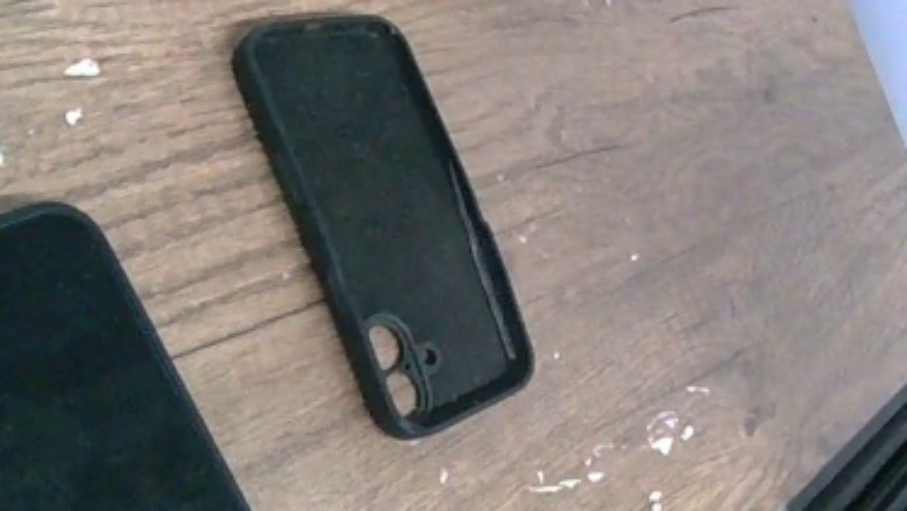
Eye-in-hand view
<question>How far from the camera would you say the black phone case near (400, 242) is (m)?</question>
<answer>Roughly 0.344 meters.</answer>
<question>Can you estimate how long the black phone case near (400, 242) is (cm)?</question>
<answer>I make the black phone case near (400, 242) about 15.2 centimeters.</answer>
